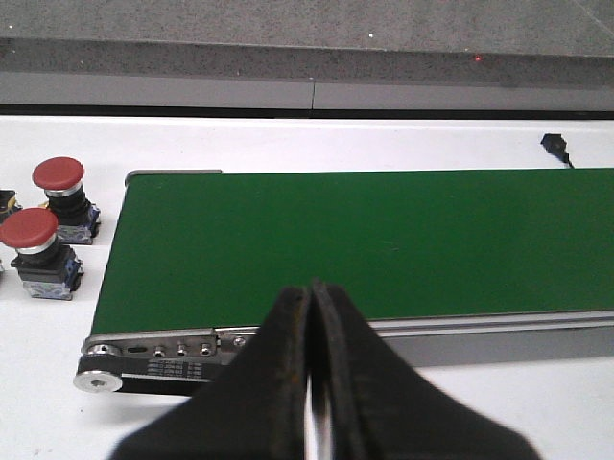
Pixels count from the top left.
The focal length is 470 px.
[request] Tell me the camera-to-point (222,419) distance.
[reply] 6.2cm.
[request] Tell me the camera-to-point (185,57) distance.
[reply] 52.0cm.
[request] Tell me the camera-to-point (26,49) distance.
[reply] 50.0cm.
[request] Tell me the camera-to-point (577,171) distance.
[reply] 43.8cm.
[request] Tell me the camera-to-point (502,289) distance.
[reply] 33.9cm.
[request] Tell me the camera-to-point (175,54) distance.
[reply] 51.5cm.
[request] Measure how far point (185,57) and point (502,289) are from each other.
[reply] 39.7cm.
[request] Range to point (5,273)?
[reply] 39.6cm.
